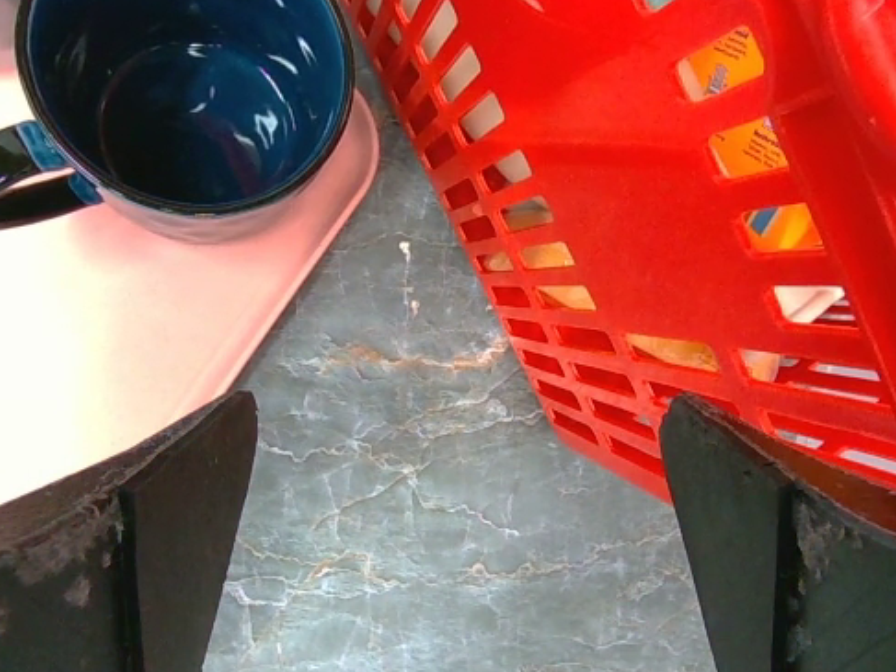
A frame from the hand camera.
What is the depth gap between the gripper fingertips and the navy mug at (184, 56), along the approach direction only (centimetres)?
approx. 16.8 cm
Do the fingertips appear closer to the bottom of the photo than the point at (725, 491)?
no
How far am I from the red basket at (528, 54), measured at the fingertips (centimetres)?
approx. 9.0 cm
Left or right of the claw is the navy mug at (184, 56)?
left
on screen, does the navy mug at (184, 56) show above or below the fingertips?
above
